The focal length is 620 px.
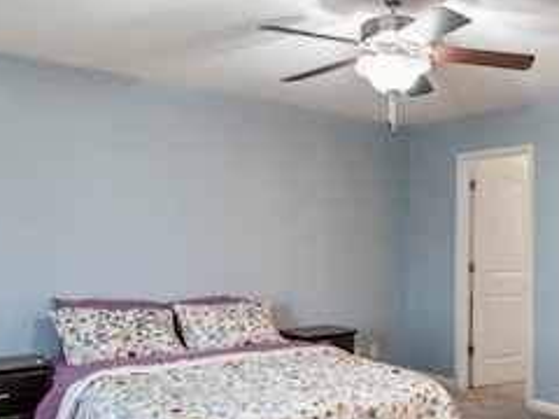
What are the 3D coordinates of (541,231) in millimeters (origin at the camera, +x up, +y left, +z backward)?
(-168, -2052, -4546)

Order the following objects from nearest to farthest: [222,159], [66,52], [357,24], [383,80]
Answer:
1. [383,80]
2. [357,24]
3. [66,52]
4. [222,159]

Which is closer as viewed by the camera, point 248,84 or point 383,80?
point 383,80

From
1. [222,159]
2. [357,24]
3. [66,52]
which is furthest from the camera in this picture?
[222,159]

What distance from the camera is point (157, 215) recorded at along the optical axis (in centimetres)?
476

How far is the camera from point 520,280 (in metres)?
5.55

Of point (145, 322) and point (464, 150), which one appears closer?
point (145, 322)

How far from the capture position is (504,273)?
18.0 ft

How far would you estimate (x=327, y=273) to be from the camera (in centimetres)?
546

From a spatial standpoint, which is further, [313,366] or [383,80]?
[313,366]

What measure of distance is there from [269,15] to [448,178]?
9.39 feet

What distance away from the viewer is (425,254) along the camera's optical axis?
5750mm

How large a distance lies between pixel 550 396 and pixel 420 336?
1590 mm

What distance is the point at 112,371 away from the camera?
3.61 metres

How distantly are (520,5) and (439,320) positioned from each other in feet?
11.2

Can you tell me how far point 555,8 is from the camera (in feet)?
9.21

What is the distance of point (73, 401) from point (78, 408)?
3.0 inches

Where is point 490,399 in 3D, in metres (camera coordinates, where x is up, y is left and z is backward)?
(-1.60, -1.78, -4.88)

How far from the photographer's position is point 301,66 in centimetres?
411

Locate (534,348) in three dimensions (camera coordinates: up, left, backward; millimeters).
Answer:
(-1094, -2018, -4538)

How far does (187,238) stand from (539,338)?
110 inches

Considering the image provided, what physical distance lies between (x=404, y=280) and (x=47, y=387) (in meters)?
3.25

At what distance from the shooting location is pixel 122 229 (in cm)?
462
